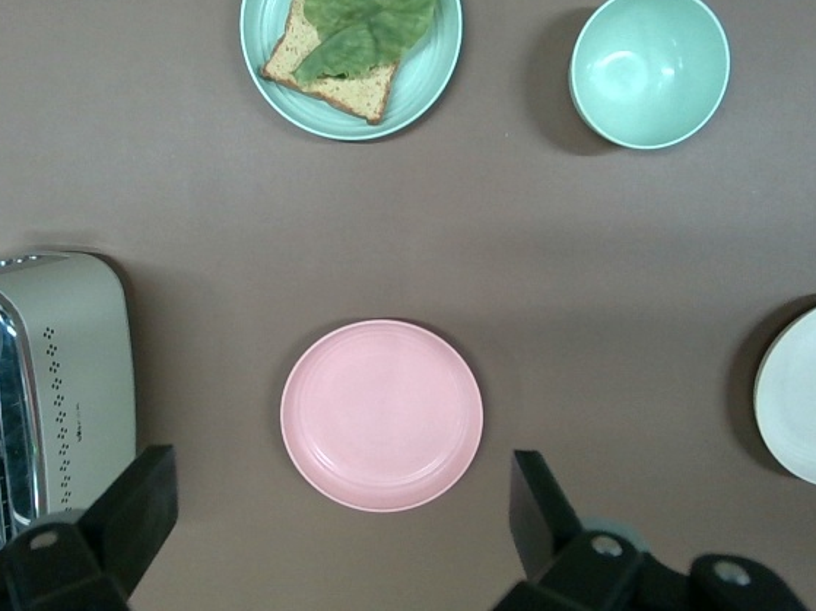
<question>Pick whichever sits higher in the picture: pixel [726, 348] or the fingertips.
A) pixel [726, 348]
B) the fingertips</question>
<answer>A</answer>
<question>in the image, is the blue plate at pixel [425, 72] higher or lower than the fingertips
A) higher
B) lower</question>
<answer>A</answer>
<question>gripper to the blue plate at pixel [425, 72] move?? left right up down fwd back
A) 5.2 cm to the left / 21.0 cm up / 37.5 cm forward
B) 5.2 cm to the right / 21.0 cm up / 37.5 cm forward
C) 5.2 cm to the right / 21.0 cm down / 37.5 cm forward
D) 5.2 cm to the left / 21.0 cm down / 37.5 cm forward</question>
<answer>B</answer>
